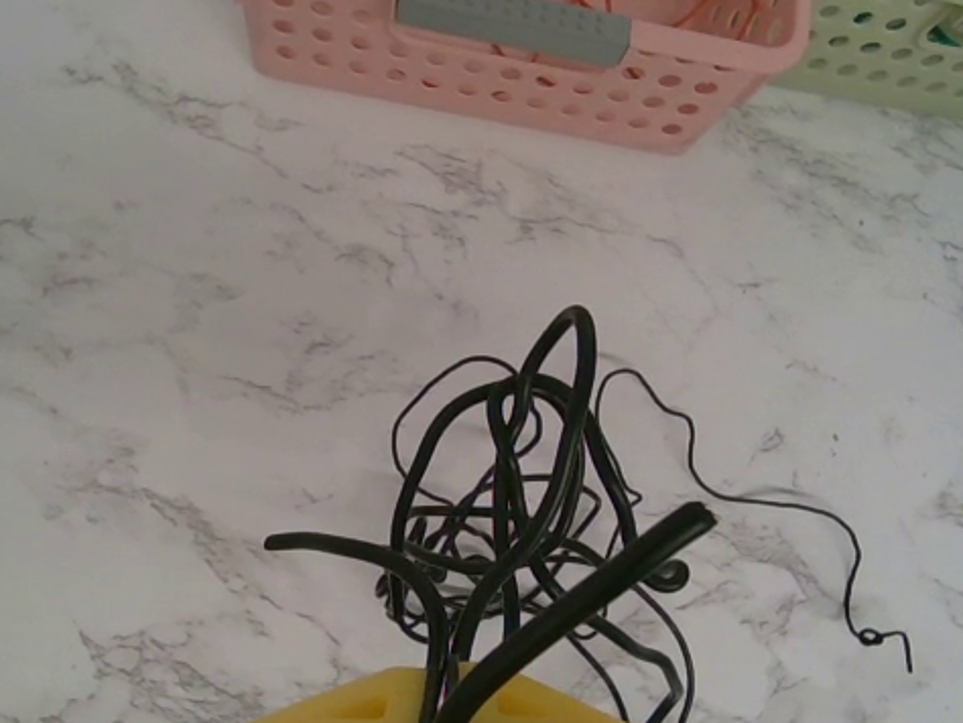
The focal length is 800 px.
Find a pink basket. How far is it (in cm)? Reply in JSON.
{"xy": [324, 33], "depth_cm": 29.9}
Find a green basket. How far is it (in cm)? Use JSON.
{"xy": [874, 51], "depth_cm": 33.4}
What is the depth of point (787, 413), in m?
0.344
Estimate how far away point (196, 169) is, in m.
0.324
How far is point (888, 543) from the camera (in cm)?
34.1
